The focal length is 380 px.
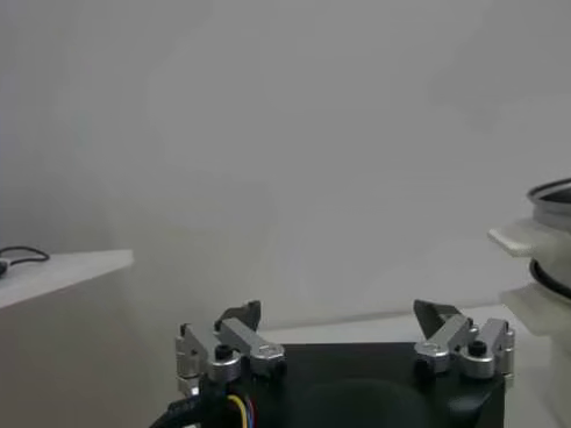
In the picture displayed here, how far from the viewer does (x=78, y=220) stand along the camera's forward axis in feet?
2.49

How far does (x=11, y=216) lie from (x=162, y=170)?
32.9 centimetres

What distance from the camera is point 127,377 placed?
79.1cm

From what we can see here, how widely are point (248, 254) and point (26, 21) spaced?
22.49 inches

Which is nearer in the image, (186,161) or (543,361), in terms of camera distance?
(543,361)

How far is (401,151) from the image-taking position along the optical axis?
0.62 m

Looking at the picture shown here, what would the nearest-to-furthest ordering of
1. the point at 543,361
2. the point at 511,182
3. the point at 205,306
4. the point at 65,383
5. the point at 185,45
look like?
the point at 543,361 < the point at 511,182 < the point at 185,45 < the point at 205,306 < the point at 65,383

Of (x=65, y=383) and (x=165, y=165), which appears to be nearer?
(x=165, y=165)

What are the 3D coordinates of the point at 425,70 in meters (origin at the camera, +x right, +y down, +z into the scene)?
(0.223, -0.229, 0.598)

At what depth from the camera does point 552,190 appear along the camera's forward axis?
371 millimetres

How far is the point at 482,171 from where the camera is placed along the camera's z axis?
0.60 meters

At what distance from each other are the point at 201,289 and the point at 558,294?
58.9 centimetres

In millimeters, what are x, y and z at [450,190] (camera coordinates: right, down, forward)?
(275, -40, 617)

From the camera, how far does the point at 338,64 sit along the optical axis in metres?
0.62

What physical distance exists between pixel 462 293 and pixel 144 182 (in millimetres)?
599

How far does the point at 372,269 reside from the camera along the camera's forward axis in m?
0.66

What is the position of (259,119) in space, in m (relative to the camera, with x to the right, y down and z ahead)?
(-0.042, -0.161, 0.663)

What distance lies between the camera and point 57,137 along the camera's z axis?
742mm

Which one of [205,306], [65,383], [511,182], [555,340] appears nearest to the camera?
[555,340]

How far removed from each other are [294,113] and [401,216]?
9.90 inches

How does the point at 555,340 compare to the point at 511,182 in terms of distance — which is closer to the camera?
the point at 555,340

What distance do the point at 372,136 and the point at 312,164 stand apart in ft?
0.36

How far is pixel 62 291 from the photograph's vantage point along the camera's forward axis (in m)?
0.79
